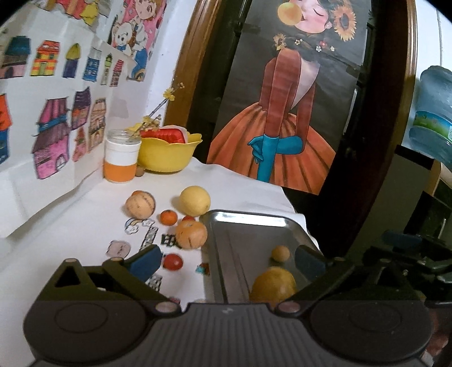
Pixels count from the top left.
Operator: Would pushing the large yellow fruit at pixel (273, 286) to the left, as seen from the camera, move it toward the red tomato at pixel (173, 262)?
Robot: yes
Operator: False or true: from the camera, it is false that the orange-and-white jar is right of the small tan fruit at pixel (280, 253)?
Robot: true
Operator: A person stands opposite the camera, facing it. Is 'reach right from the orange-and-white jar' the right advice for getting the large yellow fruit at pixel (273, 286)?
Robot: no
